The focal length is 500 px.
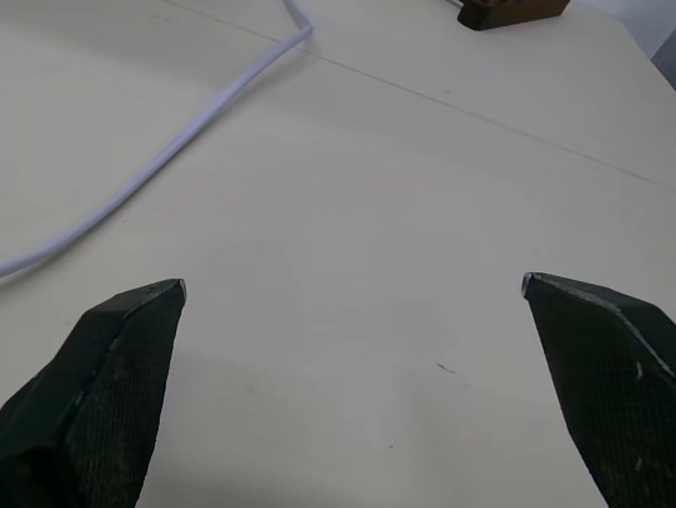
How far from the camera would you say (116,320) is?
7.2 centimetres

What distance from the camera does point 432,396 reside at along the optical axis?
154 millimetres

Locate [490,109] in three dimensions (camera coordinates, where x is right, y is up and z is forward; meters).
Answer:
(0.095, 0.091, 0.316)

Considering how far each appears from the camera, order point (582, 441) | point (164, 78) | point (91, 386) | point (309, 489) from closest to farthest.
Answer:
point (91, 386)
point (582, 441)
point (309, 489)
point (164, 78)

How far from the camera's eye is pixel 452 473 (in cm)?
13.8

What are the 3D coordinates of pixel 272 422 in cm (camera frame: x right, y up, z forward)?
(-1.8, -4.6, 13.4)

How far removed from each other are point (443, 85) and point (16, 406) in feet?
1.012

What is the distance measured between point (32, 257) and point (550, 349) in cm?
13.9

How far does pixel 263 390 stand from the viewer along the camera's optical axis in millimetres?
139

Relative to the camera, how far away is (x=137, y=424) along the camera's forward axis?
0.076 meters

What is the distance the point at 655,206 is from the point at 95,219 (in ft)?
0.970

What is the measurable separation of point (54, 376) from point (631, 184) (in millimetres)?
326

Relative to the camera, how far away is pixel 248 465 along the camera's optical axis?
123 millimetres

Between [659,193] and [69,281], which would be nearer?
[69,281]

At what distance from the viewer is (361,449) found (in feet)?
0.453

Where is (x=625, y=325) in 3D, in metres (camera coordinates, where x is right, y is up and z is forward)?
(0.042, -0.010, 0.075)

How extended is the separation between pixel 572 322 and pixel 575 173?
0.232 metres

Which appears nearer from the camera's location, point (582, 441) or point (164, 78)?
point (582, 441)

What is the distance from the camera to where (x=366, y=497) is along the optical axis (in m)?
0.129

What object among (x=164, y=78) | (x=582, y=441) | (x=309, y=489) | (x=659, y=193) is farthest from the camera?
(x=659, y=193)

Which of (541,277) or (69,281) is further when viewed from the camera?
(69,281)

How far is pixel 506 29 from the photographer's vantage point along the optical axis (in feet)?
1.467

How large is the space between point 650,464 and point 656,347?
0.052 ft
